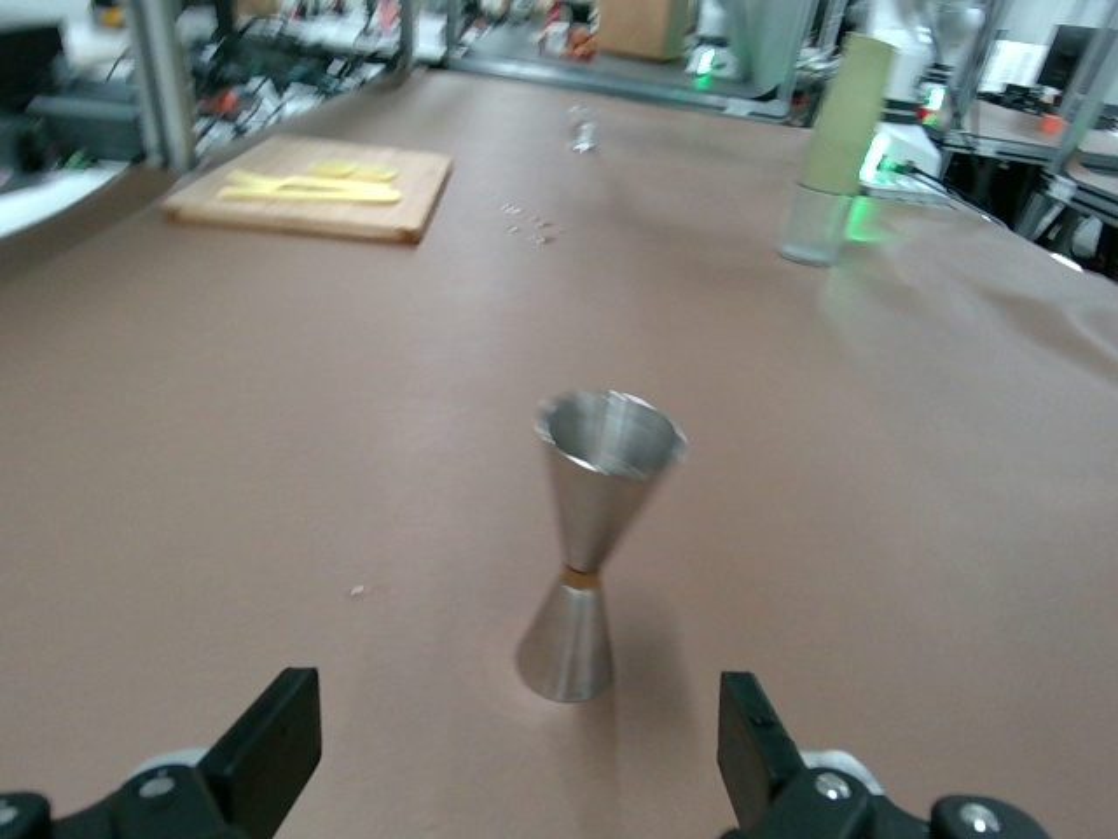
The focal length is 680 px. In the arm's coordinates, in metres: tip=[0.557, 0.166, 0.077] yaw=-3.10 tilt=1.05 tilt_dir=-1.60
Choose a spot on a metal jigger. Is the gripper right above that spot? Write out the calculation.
Metal jigger: pixel (612, 444)
Going straight down, the gripper lands: below the image
Offset right in the image ~ 0.028 m
Offset up in the image ~ 0.094 m
Image right, in the arm's axes = (cos(yaw), sin(yaw)) = (cos(-3.10), sin(-3.10)) = (-0.999, -0.042)
Image up, in the arm's axes = (-sin(yaw), cos(yaw)) = (0.042, -0.999)
Move = offset right * image right + offset up * image up = 0.028 * (-0.999, -0.042) + 0.094 * (0.042, -0.999) = (-0.024, -0.095) m
Goal = tip + move = (0.557, 0.166) + (-0.024, -0.095) = (0.533, 0.071) m
Length of the move = sqrt((-0.024)**2 + (-0.095)**2) = 0.098 m
Lined up (within 0.02 m)? 0.098 >= 0.02, so no
